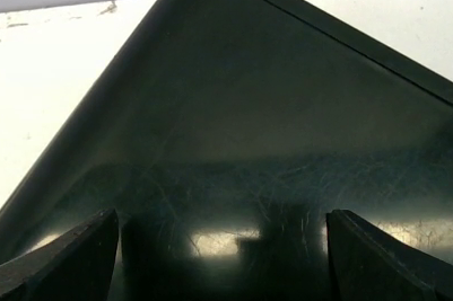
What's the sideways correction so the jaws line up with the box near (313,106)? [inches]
Right 1.3 in

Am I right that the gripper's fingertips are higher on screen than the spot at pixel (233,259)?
Yes

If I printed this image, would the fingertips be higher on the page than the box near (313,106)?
No

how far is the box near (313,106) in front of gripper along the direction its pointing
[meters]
0.040 m

